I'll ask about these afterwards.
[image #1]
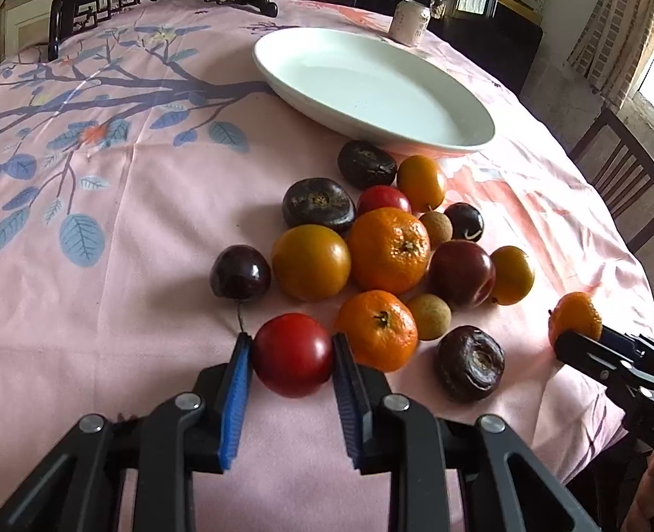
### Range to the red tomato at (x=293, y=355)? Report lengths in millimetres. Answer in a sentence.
The camera sees the red tomato at (x=293, y=355) at a depth of 108 millimetres.

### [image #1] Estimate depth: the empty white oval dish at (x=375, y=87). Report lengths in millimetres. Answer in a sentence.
Looking through the camera, the empty white oval dish at (x=375, y=87) is about 311 millimetres away.

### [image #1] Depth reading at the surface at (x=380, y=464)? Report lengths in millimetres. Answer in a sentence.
From the lens, the surface at (x=380, y=464) is about 69 millimetres away.

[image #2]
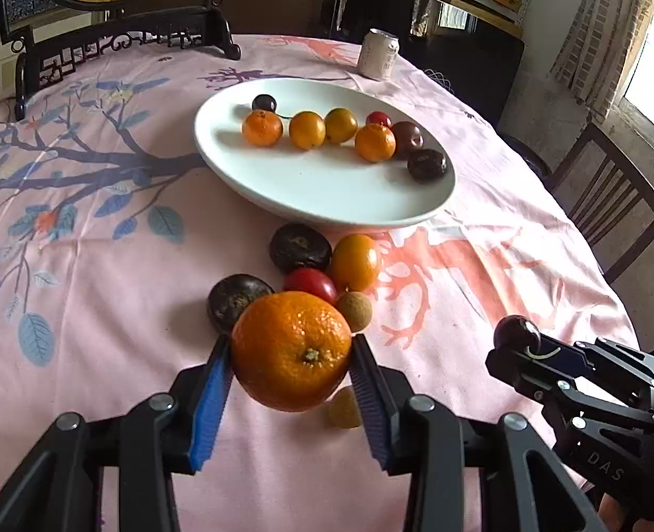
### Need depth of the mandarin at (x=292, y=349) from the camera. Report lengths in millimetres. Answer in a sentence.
In this image, the depth of the mandarin at (x=292, y=349) is roughly 102 millimetres.

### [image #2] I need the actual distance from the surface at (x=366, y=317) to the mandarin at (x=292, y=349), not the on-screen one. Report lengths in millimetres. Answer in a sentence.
Going straight from the surface at (x=366, y=317) to the mandarin at (x=292, y=349) covers 95 millimetres.

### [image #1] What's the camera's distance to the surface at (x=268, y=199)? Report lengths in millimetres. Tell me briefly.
The depth of the surface at (x=268, y=199) is 191 millimetres.

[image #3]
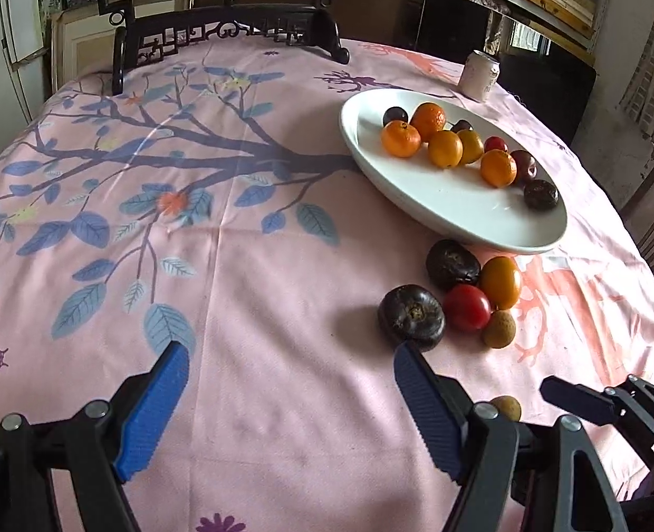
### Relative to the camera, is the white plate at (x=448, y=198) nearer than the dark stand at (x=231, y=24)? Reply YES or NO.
YES

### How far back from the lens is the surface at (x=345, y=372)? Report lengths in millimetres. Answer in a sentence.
Measured from the camera, the surface at (x=345, y=372) is 170 millimetres away.

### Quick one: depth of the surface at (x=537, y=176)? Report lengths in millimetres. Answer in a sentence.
Along the camera's viewing axis, the surface at (x=537, y=176) is 313 millimetres out.

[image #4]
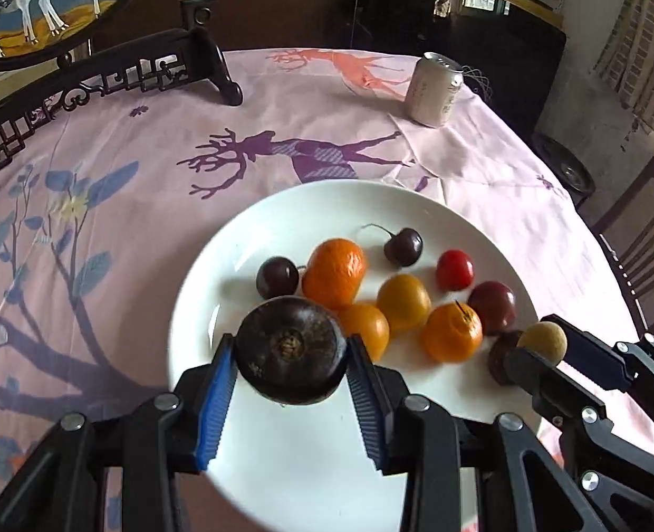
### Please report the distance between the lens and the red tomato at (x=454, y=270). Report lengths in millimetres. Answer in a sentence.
The camera sees the red tomato at (x=454, y=270) at a depth of 223 millimetres.

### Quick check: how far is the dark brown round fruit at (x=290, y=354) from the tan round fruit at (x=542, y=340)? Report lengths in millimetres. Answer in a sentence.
Going straight from the dark brown round fruit at (x=290, y=354) to the tan round fruit at (x=542, y=340) covers 108 millimetres.

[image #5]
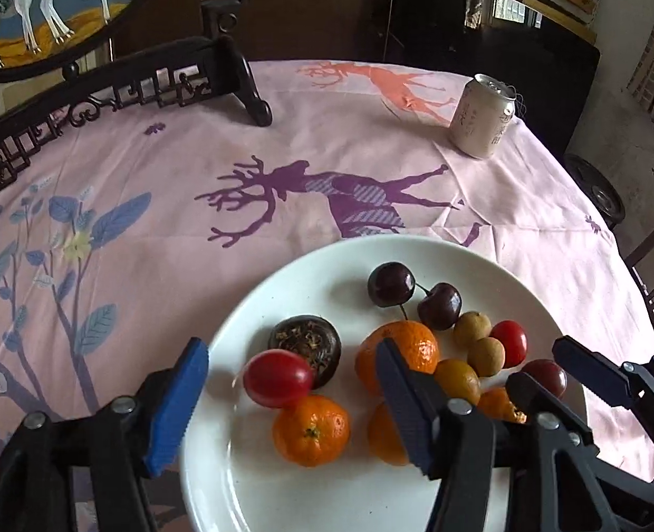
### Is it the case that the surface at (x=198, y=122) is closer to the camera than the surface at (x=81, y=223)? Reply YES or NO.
NO

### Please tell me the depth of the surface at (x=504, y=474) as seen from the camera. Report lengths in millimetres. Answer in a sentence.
From where the picture was taken, the surface at (x=504, y=474) is about 156 millimetres away.

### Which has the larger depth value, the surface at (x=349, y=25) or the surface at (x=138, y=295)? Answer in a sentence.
Between the surface at (x=349, y=25) and the surface at (x=138, y=295), the more distant from the lens is the surface at (x=349, y=25).

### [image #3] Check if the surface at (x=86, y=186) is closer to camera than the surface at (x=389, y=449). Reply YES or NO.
NO

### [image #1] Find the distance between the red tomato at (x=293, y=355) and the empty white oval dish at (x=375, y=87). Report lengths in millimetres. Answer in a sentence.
In the real scene, the red tomato at (x=293, y=355) and the empty white oval dish at (x=375, y=87) are separated by 308 millimetres, point to point.

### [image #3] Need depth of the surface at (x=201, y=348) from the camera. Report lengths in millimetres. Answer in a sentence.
Relative to the camera, the surface at (x=201, y=348) sits at a depth of 161 millimetres.

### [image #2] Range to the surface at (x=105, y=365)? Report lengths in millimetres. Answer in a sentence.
The surface at (x=105, y=365) has a depth from the camera of 147 millimetres.

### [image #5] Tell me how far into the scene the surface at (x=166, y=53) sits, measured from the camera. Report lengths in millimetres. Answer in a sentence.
The surface at (x=166, y=53) appears at a camera distance of 255 millimetres.

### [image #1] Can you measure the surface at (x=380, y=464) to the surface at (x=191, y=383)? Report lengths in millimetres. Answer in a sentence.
The real-world distance between the surface at (x=380, y=464) and the surface at (x=191, y=383) is approximately 88 millimetres.

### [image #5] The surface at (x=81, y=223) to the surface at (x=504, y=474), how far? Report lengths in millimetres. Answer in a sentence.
The vector from the surface at (x=81, y=223) to the surface at (x=504, y=474) has a length of 375 millimetres.

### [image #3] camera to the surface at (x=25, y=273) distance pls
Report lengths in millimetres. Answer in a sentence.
The image puts the surface at (x=25, y=273) at a depth of 157 millimetres.

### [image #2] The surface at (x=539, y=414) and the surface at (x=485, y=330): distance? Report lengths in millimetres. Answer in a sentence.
The direct distance between the surface at (x=539, y=414) and the surface at (x=485, y=330) works out to 83 millimetres.

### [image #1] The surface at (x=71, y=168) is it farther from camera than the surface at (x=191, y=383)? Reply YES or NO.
YES

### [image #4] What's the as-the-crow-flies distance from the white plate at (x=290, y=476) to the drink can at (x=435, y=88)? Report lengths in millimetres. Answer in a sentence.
The estimated distance from the drink can at (x=435, y=88) to the white plate at (x=290, y=476) is 411 millimetres.

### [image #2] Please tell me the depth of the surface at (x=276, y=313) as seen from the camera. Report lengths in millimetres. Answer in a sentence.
The estimated depth of the surface at (x=276, y=313) from the camera is 107 millimetres.

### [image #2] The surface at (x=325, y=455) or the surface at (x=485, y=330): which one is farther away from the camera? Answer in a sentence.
Of the surface at (x=325, y=455) and the surface at (x=485, y=330), the camera is farther from the surface at (x=485, y=330).

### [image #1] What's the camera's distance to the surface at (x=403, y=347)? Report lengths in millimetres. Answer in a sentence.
The distance between the lens and the surface at (x=403, y=347) is 134 millimetres.

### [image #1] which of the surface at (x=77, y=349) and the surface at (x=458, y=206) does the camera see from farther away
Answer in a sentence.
Of the surface at (x=77, y=349) and the surface at (x=458, y=206), the more remote from the camera is the surface at (x=458, y=206).

